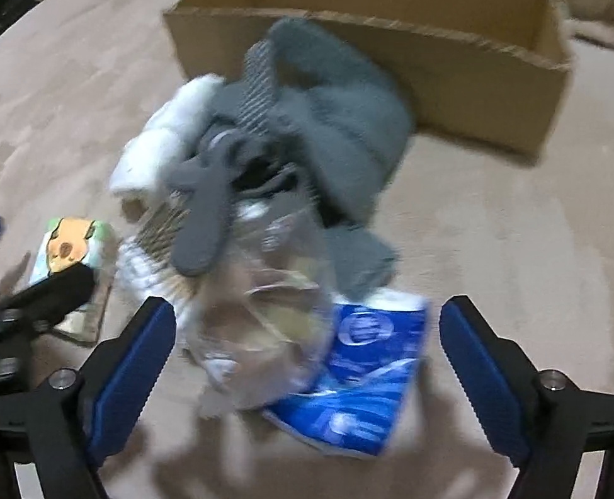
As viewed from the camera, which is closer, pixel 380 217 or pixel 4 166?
pixel 380 217

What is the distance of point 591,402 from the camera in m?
0.064

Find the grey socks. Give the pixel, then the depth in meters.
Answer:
[339, 134], 0.176 meters

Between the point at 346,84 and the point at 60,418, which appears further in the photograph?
the point at 346,84

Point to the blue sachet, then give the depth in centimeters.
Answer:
(364, 380), 14.7 centimeters

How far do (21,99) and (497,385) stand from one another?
0.434 metres

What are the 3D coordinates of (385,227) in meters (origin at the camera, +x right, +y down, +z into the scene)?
(0.039, -0.011, 0.193)

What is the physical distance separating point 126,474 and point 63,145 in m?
0.234

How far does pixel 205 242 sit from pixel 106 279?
0.094 metres

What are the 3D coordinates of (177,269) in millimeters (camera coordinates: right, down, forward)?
(-49, 8, 141)

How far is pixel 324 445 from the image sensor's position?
14.6cm

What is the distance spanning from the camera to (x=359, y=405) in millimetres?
144

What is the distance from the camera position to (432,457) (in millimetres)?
147

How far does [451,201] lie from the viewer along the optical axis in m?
0.196

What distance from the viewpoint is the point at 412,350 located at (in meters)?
0.147

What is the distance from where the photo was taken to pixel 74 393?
0.231 feet

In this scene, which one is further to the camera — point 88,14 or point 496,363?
point 88,14

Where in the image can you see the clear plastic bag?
(260, 323)

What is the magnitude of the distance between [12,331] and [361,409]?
130 mm

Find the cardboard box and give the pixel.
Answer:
(376, 46)

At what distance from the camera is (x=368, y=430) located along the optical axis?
140mm
